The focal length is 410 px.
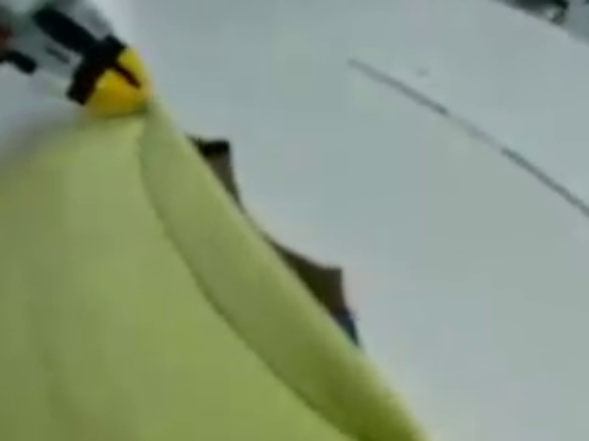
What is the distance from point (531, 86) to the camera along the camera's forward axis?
1.035 feet

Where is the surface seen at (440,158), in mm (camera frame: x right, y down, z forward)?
(82, -37, 223)

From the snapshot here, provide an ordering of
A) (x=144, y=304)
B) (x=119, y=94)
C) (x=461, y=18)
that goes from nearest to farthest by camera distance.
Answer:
1. (x=144, y=304)
2. (x=119, y=94)
3. (x=461, y=18)

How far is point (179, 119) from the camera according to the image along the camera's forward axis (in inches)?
10.87

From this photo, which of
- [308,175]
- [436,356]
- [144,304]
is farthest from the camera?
[308,175]

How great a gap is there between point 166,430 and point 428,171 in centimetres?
17.8

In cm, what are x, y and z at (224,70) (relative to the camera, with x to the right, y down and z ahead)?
(-6.8, -13.0, 34.0)

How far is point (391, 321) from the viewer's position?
0.472ft

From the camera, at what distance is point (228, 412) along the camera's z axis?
11.8 cm

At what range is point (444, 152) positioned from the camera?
0.228m

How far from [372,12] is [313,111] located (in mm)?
318

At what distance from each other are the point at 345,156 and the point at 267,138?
0.051 metres

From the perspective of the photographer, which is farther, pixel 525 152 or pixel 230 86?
pixel 230 86

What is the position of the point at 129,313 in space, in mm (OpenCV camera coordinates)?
(-67, 32, 150)

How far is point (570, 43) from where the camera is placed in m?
0.479

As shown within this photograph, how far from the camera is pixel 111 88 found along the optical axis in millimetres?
274

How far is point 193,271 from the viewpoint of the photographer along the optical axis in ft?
0.535

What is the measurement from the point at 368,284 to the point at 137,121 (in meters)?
0.209

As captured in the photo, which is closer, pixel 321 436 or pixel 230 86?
pixel 321 436

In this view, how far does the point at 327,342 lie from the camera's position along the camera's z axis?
0.125 m

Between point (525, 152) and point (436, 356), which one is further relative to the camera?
point (525, 152)

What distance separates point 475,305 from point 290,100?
0.653ft

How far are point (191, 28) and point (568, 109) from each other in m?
0.435
